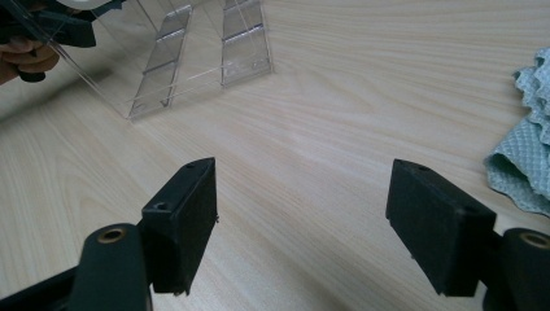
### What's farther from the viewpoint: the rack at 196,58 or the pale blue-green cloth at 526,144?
rack

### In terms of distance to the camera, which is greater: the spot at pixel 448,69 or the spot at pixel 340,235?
spot at pixel 448,69

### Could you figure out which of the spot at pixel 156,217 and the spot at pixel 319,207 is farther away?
spot at pixel 319,207

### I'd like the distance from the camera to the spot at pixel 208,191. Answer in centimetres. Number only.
9.0

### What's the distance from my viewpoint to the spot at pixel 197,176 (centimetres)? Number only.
8.4

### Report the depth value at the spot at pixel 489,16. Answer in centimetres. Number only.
20.2

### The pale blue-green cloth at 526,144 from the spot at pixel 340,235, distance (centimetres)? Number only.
8.9

